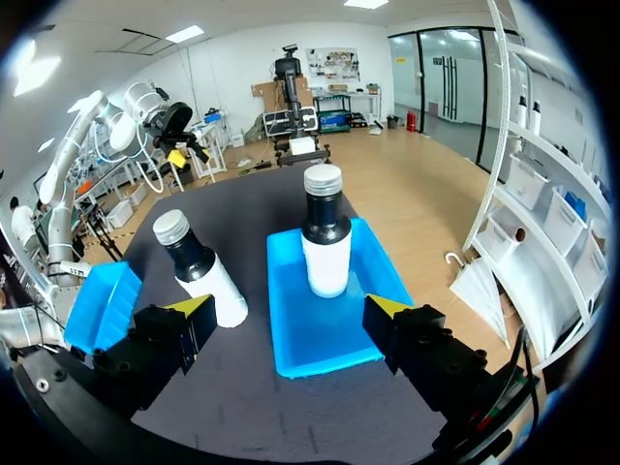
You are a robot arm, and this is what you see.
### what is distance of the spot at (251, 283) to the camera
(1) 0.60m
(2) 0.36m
(2) 0.36m

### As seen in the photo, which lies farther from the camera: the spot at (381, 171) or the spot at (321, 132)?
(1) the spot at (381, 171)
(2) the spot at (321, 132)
(2) the spot at (321, 132)

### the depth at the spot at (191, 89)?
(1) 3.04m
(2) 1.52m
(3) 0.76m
(1) 3.04m

